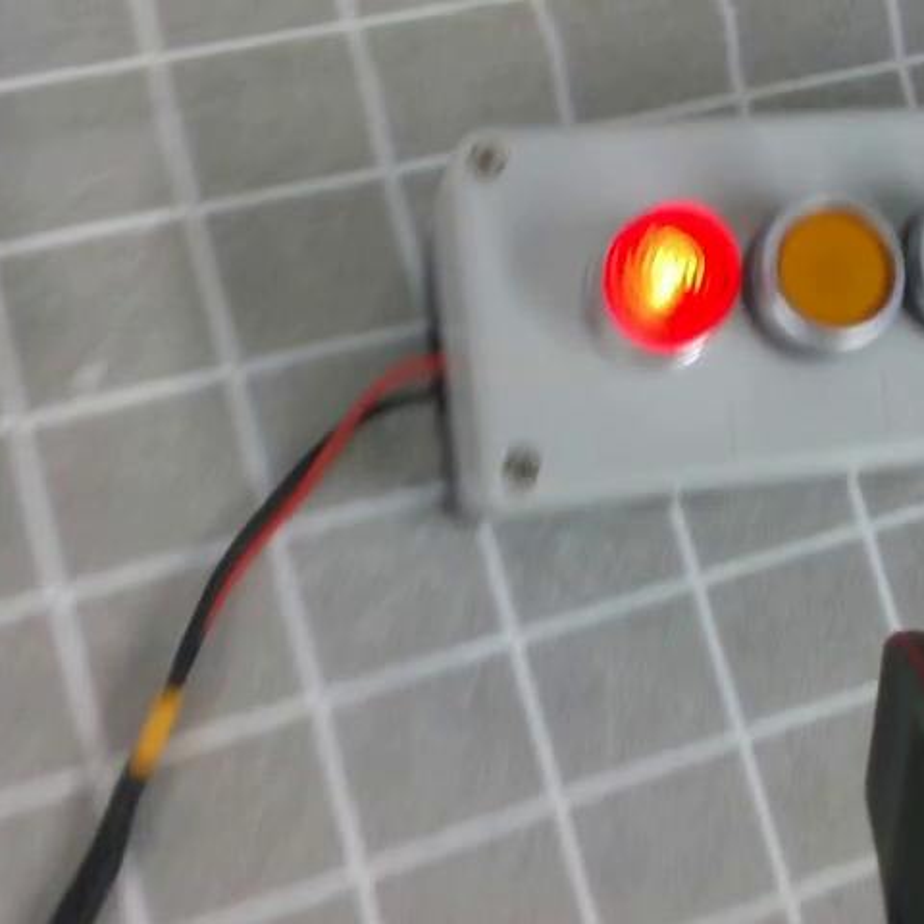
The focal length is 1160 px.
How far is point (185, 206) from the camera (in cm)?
27.3
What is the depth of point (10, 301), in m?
0.264
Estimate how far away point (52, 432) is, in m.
0.260
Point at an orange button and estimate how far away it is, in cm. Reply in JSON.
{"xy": [836, 264], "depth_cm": 21.7}
